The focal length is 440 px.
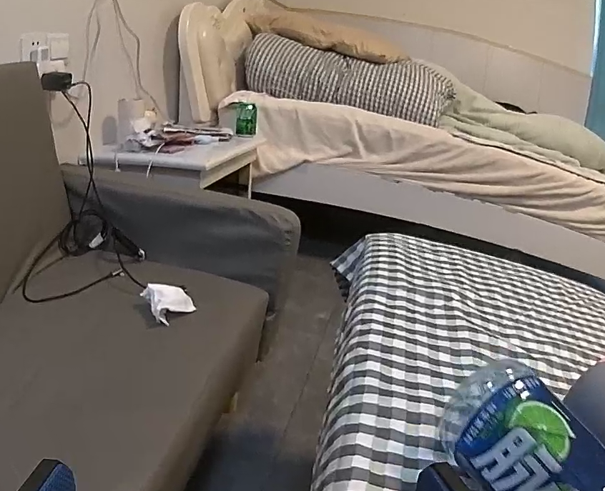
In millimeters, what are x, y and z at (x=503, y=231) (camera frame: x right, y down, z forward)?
(702, -79, 1437)

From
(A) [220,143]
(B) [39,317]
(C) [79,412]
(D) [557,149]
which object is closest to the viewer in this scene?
(C) [79,412]

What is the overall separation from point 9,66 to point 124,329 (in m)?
0.598

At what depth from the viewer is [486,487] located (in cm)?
18.5

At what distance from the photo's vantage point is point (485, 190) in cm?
143.0

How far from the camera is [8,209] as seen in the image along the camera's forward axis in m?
0.706

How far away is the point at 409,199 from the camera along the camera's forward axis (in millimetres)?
1481

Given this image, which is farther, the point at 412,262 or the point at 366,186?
the point at 366,186

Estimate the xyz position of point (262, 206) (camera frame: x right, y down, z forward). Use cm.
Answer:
(-7.7, -7.8, 85.9)

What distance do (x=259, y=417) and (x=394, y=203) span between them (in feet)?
2.942

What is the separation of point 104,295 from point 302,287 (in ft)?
2.720

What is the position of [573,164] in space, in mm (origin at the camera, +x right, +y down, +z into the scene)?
(1277, -447, 1777)

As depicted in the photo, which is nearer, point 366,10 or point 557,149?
point 557,149

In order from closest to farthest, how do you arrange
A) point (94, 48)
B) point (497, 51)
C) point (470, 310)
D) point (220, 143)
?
1. point (470, 310)
2. point (94, 48)
3. point (220, 143)
4. point (497, 51)

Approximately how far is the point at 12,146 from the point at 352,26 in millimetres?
2515

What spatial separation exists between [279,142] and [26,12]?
953mm

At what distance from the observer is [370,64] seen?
1675 millimetres

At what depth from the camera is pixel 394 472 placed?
0.738 feet

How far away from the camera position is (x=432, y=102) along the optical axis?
5.247 feet

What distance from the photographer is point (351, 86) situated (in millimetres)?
1606

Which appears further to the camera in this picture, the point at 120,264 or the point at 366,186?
the point at 366,186

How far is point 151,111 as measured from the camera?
1.327m

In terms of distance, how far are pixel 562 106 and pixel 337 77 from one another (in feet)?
6.302
